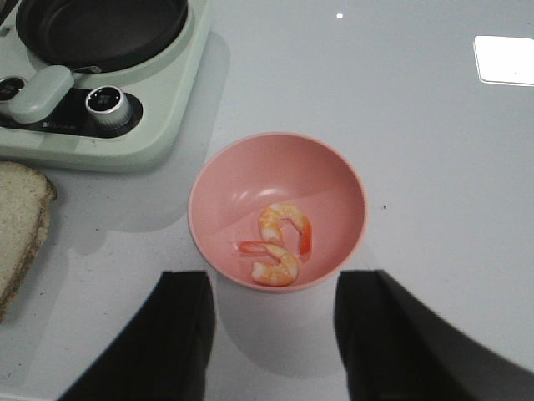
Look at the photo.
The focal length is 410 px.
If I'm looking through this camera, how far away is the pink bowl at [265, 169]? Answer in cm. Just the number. 35.6
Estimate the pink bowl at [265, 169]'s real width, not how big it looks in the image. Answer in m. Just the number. 0.131
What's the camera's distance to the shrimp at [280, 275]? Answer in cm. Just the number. 31.7
